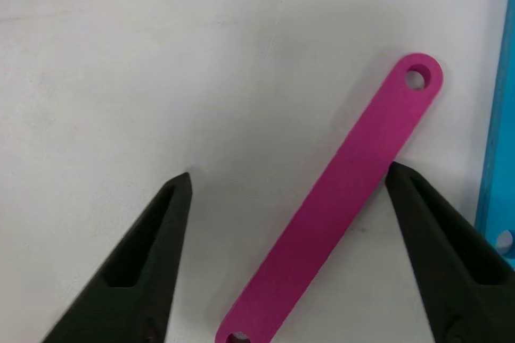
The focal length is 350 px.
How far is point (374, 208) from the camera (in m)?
0.124
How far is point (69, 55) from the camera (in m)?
0.133
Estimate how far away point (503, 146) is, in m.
0.113
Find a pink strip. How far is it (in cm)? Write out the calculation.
Location: (348, 182)
Opposite edges: (308, 195), (350, 224)
Size in pixels = sqrt((350 - 308)^2 + (224 - 195)^2) = 51 px
True size ≈ 1.7 cm
Distance from the camera = focal length * true size / size in pixels = 350 * 1.7 / 51 = 11.7 cm
